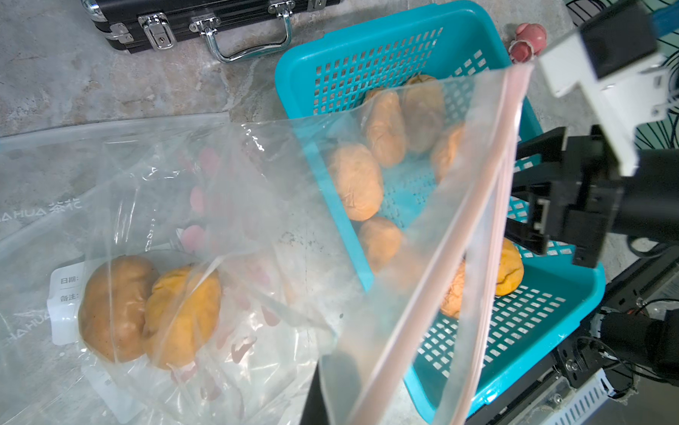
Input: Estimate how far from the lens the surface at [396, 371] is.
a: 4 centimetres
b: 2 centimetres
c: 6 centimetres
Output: c
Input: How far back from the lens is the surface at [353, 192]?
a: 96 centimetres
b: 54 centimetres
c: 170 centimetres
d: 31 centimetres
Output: d
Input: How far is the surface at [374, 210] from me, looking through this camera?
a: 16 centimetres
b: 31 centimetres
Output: b
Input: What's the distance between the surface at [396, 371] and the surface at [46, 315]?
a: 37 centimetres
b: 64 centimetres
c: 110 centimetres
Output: a
